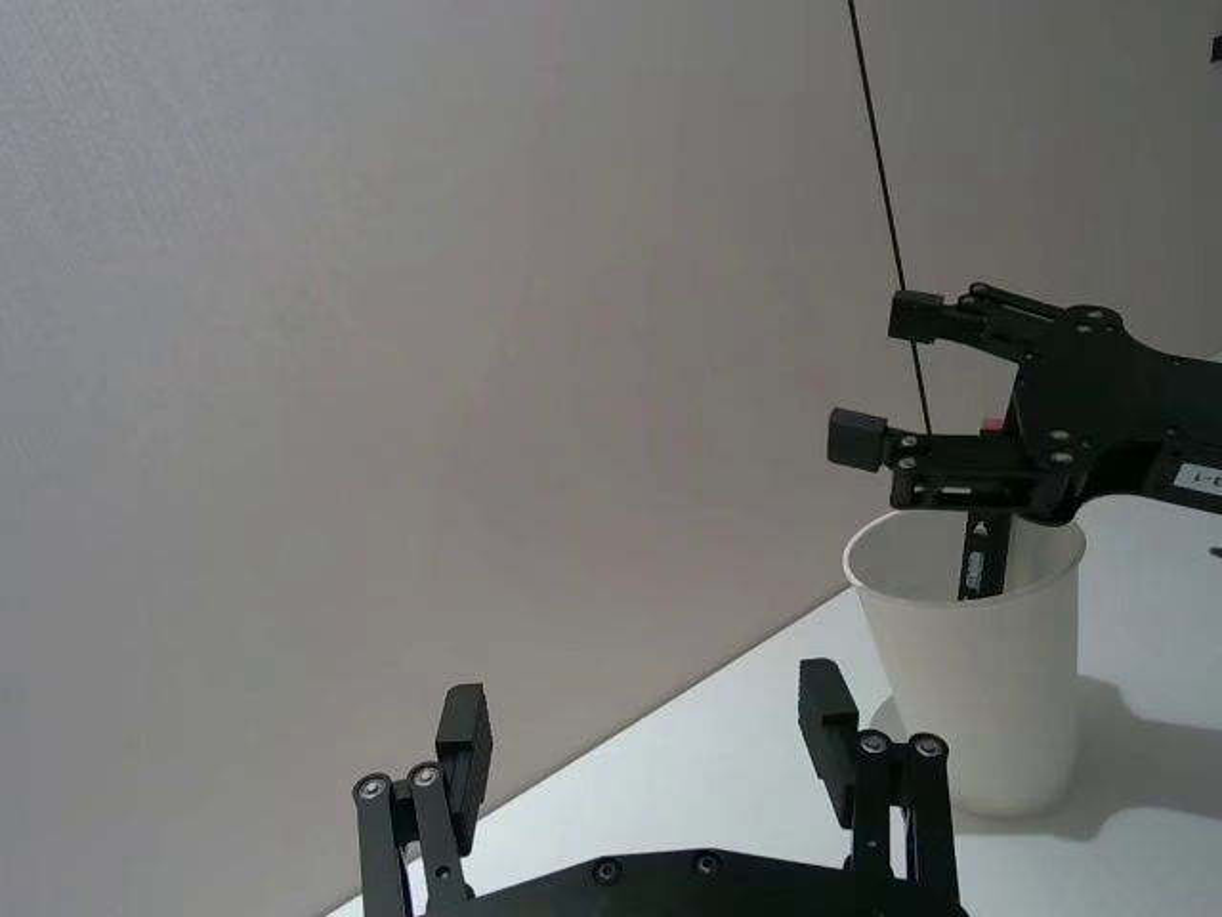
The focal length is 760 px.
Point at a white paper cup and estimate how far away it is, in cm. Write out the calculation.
Position in the image: (982, 673)
Edges: (883, 659), (1076, 668)
Size in the image = sqrt((1076 - 883)**2 + (668 - 659)**2) = 193 px
Physical size ~ 7.0 cm
Depth = focal length * physical size / size in the image = 760 * 7.0 / 193 = 27.6 cm
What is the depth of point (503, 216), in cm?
35.7
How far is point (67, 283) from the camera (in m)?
0.283
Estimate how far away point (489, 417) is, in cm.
36.6
